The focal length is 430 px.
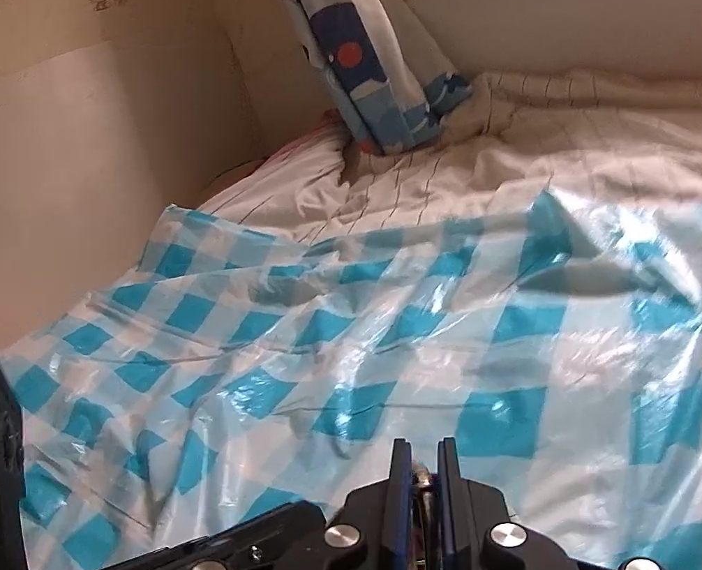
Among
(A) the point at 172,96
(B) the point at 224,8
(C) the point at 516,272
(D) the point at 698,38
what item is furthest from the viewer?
(B) the point at 224,8

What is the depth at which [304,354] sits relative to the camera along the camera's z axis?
0.421 m

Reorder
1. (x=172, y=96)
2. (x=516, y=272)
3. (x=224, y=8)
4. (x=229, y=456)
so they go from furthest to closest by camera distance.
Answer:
(x=224, y=8), (x=172, y=96), (x=516, y=272), (x=229, y=456)

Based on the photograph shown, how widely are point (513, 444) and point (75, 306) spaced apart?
63.3 centimetres

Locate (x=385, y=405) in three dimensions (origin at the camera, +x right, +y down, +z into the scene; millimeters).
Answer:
(24, 86, 299)

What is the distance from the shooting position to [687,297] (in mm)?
258

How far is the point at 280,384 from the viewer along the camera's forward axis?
0.388 m

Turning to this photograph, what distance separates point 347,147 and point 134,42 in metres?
0.678

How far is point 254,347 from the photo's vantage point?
0.466 metres

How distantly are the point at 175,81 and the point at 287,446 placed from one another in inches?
42.46

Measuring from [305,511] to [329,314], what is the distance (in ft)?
1.076

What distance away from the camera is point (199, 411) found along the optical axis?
33.5 cm

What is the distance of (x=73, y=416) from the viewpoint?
0.395 meters

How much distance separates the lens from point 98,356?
19.02 inches

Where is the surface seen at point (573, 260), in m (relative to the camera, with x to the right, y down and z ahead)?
(0.207, -0.028, 0.365)

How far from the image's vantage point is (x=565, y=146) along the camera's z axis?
657mm

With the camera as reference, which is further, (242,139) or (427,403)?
(242,139)

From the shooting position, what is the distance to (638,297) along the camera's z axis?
0.290 m

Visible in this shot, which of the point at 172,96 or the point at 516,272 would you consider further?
the point at 172,96

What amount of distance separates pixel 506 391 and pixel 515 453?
2.10 inches

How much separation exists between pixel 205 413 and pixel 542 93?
867mm

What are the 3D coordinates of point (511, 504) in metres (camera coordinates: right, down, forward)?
(0.083, 0.116, 0.194)

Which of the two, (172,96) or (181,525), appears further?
(172,96)
